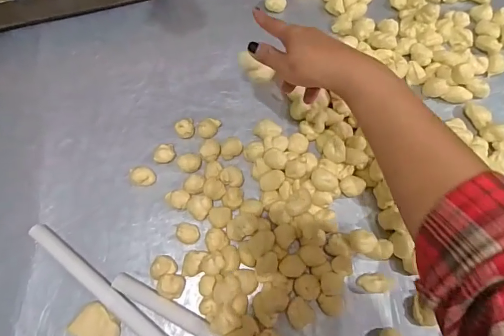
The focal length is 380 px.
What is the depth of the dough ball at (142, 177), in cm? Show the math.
Endpoints: (129, 176), (156, 176)
Actual size: about 3.7 cm
Size in the image = 156 - 129 = 27 px
Distance from the camera = focal length * actual size / size in the image = 380 * 3.7 / 27 = 52.1 cm
